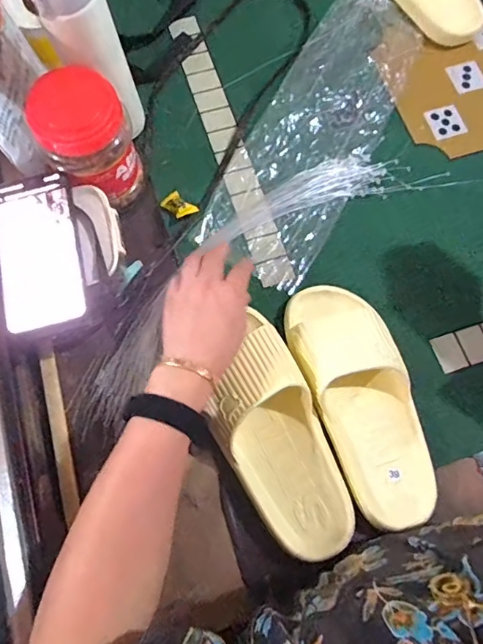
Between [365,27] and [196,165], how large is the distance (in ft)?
0.985

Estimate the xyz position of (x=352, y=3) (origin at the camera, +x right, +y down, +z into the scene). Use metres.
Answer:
(0.149, -0.430, 0.654)

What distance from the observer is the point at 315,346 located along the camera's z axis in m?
0.472

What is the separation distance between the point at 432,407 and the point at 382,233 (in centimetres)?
20.3

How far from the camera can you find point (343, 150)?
59.0 cm

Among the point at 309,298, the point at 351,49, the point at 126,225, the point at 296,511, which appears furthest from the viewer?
the point at 351,49

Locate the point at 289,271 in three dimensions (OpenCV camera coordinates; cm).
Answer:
(5.3, -5.6, 53.8)

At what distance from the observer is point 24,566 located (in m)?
0.368

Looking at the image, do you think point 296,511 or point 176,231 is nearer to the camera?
point 296,511

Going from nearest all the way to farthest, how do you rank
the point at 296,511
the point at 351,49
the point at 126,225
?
1. the point at 296,511
2. the point at 126,225
3. the point at 351,49

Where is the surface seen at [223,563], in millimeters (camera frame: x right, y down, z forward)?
(-17, 226, 455)

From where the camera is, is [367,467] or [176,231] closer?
[367,467]

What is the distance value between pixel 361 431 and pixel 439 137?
1.291ft

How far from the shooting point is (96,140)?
0.477m

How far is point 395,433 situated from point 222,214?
304 mm

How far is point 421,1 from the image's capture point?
680 mm

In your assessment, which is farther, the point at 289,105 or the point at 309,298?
the point at 289,105

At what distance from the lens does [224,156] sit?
58.7cm

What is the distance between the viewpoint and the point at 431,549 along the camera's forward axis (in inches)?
14.02

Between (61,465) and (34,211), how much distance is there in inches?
9.90

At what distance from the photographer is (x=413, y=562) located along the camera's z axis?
35.0 centimetres

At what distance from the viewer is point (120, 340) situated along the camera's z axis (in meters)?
0.519

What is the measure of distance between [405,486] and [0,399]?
1.223ft
